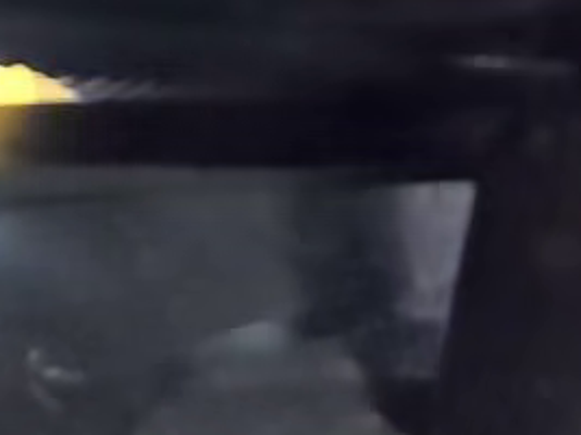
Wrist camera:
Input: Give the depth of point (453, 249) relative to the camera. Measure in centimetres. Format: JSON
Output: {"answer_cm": 8.6}
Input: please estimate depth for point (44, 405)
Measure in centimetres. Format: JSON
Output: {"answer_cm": 9.3}
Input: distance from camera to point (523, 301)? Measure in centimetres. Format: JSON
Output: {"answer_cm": 5.9}
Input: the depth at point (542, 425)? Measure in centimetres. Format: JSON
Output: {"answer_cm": 6.0}
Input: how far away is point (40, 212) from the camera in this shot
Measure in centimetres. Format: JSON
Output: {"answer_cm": 8.2}
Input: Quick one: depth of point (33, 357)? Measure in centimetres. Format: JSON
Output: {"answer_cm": 9.1}
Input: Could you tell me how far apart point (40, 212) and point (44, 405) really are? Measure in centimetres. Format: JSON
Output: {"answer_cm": 3.0}
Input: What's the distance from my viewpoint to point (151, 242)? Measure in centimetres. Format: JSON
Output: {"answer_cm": 8.5}
